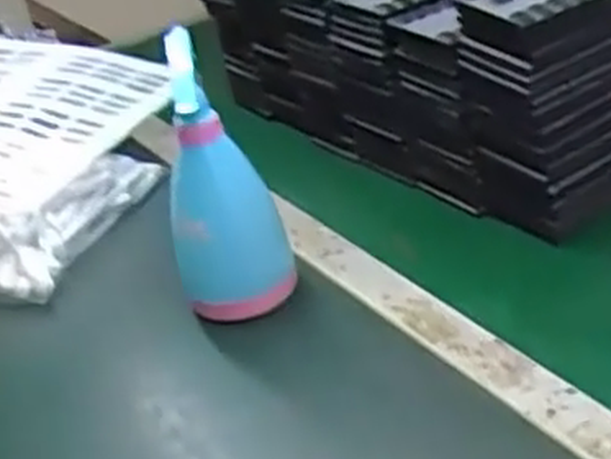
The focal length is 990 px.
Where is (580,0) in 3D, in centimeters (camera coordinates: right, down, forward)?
(19.4, -16.2, 67.6)

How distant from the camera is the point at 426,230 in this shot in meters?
0.845

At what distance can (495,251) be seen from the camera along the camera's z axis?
0.767 metres

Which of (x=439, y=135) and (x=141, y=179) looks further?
(x=141, y=179)

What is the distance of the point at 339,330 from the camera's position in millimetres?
700

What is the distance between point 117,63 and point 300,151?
0.206 m

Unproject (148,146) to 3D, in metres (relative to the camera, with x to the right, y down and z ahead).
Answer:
(-0.151, -0.081, 0.984)

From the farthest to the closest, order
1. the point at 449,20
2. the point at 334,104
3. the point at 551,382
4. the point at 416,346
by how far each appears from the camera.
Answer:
the point at 334,104
the point at 449,20
the point at 416,346
the point at 551,382

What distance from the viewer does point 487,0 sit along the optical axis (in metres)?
0.684

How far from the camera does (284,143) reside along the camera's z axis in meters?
1.027

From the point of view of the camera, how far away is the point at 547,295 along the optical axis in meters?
0.692

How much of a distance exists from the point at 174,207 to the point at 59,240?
0.169 metres

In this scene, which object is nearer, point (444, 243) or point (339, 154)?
point (444, 243)

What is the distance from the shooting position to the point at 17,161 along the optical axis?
0.911 m

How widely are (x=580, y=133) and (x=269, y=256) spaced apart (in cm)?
24.7

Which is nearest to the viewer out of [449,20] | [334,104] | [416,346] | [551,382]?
[551,382]

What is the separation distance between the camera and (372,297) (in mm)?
727

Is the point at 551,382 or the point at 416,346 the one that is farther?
the point at 416,346

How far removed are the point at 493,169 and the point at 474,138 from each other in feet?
0.094

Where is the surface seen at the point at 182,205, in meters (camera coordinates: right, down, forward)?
(-0.085, -0.017, 0.710)

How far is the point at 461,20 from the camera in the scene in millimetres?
708

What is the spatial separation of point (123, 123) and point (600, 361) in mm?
509
